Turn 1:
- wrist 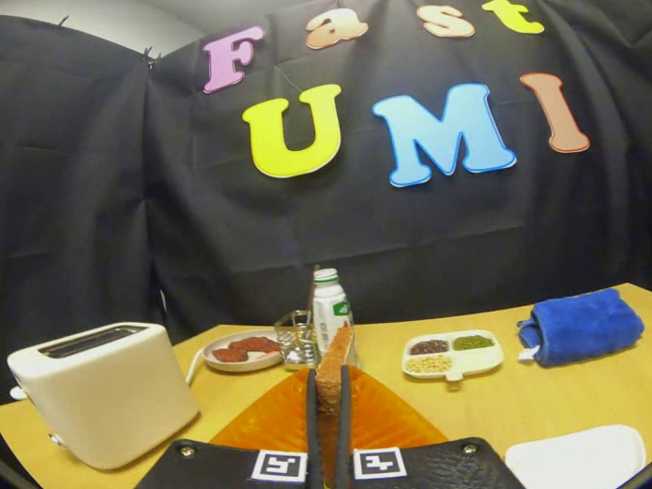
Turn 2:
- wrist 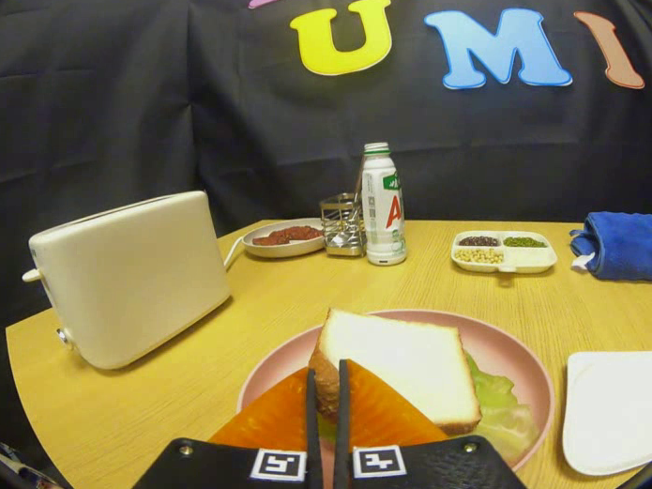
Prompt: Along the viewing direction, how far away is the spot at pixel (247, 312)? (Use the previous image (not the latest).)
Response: Around 92.7 cm

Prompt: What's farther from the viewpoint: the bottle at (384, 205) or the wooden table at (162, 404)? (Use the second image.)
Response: The bottle

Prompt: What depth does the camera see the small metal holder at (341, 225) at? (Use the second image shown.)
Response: Around 52.3 cm

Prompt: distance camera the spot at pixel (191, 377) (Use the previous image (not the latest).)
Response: Around 47.7 cm

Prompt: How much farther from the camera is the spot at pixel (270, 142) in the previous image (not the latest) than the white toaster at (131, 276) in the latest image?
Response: 62.3 cm

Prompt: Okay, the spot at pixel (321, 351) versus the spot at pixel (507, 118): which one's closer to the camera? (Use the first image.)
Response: The spot at pixel (321, 351)

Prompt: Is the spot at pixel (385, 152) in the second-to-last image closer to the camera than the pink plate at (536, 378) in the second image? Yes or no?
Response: No

